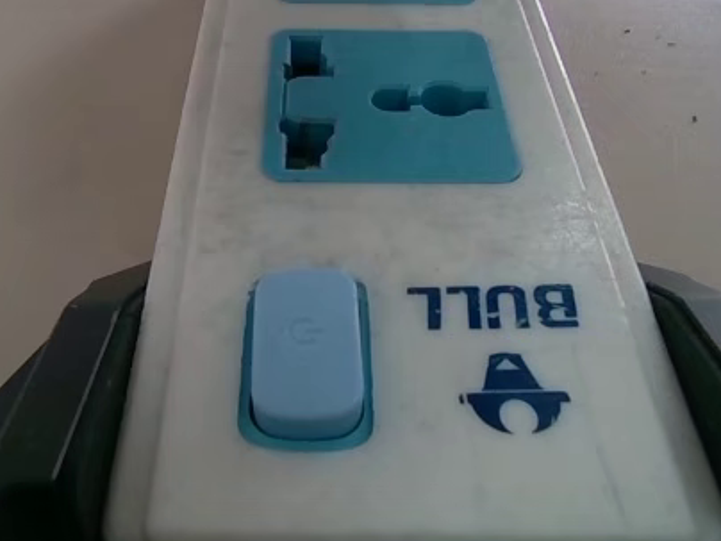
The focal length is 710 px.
The distance between the lens and point <277, 425> is 6 cm.
The estimated distance from point <336, 218> to point <256, 261> is 1 cm.
The Euclidean distance from point <420, 441> to point <575, 127> measures 5 cm.
The camera depth at point <336, 218> is 8 cm.
Point <277, 425> and point <539, 197> sit about 4 cm from each other.
Along the camera's viewing axis, point <256, 261> is 8 cm out.
